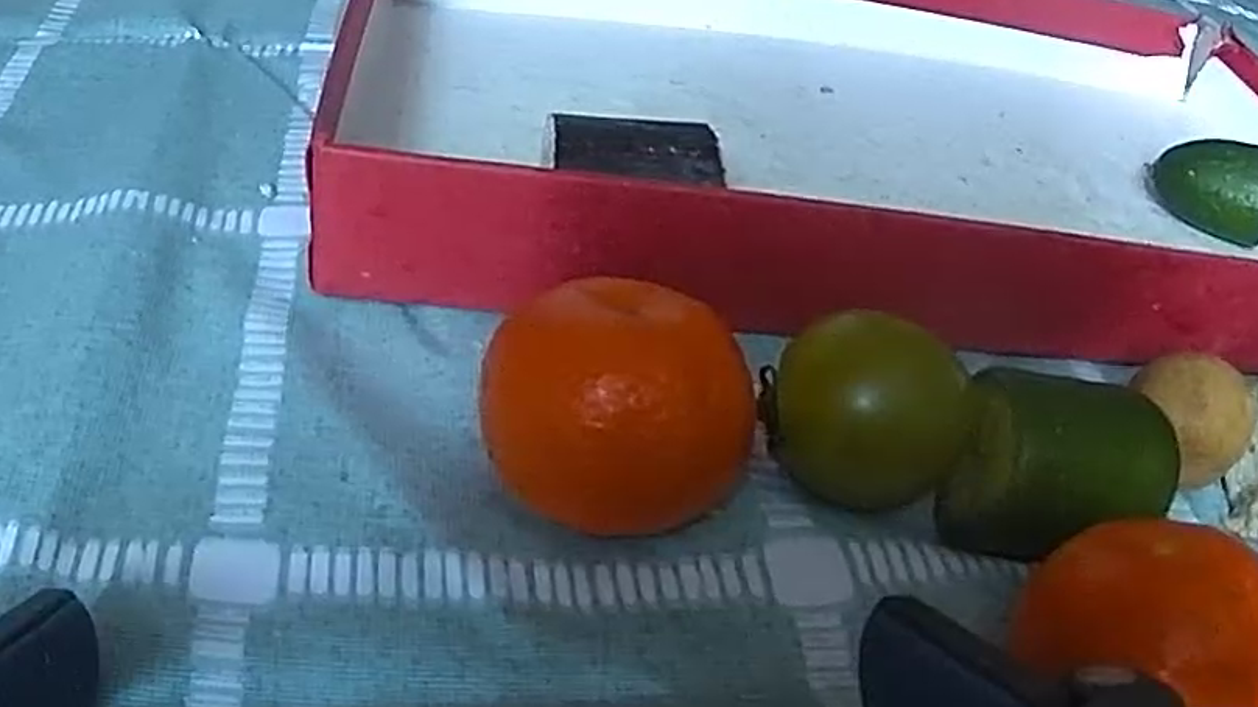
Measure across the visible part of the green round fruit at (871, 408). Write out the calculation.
Physical size: about 3.4 cm
Edges: (871, 312), (871, 511)
Size in pixels = 511 - 312 = 199 px
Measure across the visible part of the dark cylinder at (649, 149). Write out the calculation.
Physical size: about 3.4 cm
Edges: (550, 142), (721, 155)
Size in pixels = sqrt((721 - 550)^2 + (155 - 142)^2) = 171 px
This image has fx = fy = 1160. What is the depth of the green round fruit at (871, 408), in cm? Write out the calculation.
Distance from the camera = focal length * physical size / size in pixels = 1160 * 3.4 / 199 = 19.8 cm
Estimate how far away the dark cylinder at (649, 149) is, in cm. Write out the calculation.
Distance from the camera = focal length * physical size / size in pixels = 1160 * 3.4 / 171 = 23.1 cm
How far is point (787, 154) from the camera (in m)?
0.308
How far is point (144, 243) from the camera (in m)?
0.246
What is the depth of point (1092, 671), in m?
0.096
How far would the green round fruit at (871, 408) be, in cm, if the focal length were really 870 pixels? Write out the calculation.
Distance from the camera = focal length * physical size / size in pixels = 870 * 3.4 / 199 = 14.9 cm
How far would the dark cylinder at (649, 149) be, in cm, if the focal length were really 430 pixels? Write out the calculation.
Distance from the camera = focal length * physical size / size in pixels = 430 * 3.4 / 171 = 8.5 cm
